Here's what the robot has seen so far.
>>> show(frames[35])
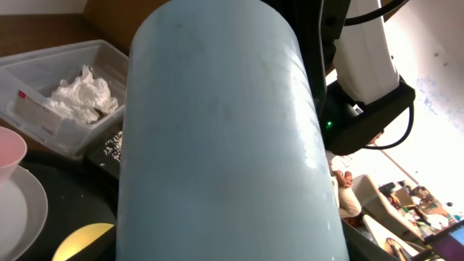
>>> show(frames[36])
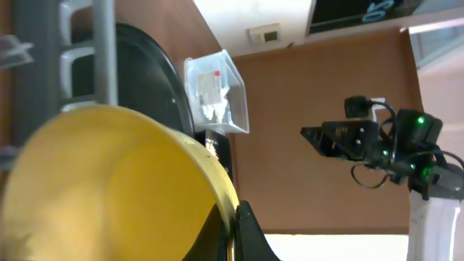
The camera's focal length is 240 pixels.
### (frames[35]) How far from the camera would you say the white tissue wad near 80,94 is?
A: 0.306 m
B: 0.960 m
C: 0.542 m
C

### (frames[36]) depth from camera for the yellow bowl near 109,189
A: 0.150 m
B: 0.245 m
A

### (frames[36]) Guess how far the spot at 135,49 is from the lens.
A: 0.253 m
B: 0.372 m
B

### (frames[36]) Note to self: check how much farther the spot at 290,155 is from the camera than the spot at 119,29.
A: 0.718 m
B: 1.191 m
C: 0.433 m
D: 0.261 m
A

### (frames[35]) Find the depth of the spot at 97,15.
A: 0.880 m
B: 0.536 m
A

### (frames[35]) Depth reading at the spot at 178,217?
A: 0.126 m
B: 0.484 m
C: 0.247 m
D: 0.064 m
D

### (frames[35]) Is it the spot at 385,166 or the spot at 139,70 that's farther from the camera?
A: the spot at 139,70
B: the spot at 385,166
B

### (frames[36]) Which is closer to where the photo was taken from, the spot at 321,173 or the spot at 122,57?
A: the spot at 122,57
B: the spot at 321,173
A

